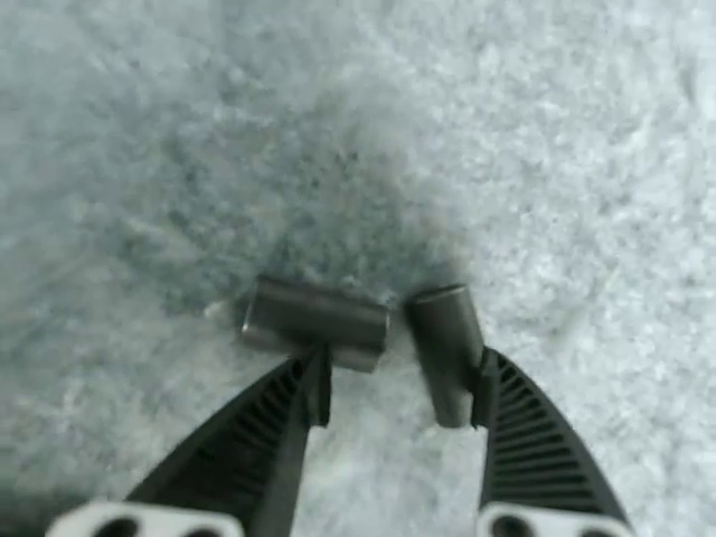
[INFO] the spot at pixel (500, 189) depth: 5 inches
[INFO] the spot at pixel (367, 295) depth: 5 inches
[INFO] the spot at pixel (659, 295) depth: 6 inches
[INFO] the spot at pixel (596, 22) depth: 5 inches
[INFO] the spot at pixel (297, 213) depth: 5 inches
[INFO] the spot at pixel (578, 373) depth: 5 inches
